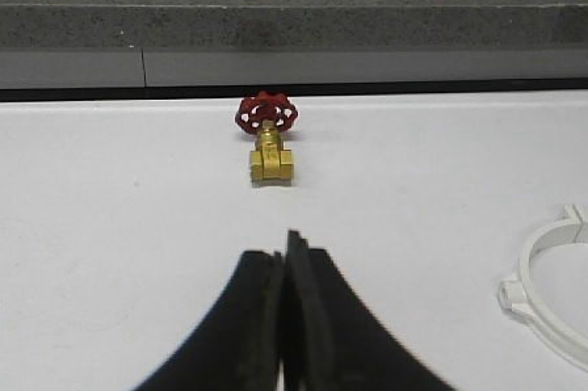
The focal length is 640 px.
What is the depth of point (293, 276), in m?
0.112
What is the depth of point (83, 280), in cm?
43.1
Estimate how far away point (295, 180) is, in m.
0.518
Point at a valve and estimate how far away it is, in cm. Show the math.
Pixel: (268, 114)
Edges: (266, 92), (266, 179)
Size in pixels = 179 - 92 = 87 px
Physical size ≈ 7.2 cm
Depth = focal length * physical size / size in pixels = 640 * 7.2 / 87 = 53.0 cm
